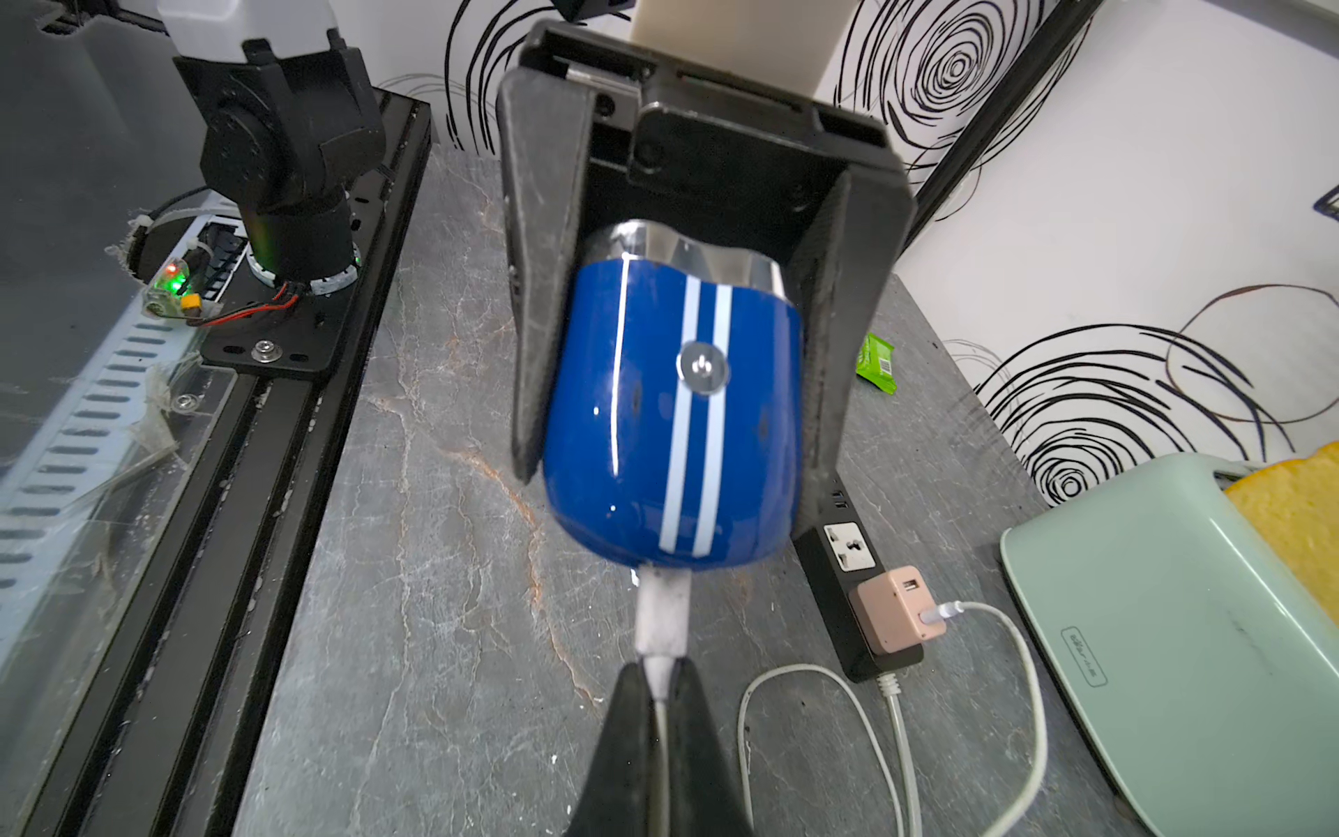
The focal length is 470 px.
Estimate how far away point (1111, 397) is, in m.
0.528
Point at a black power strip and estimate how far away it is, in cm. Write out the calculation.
Position in the image: (834, 573)
Opposite edges: (814, 596), (883, 565)
Size in the image = √((883 − 814)² + (596 − 565)²) = 76 px
Physical size ≈ 5.7 cm
Distance = focal length × physical size / size in the image = 470 × 5.7 / 76 = 35.2 cm
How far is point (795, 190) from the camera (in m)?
0.122
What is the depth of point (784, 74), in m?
0.125
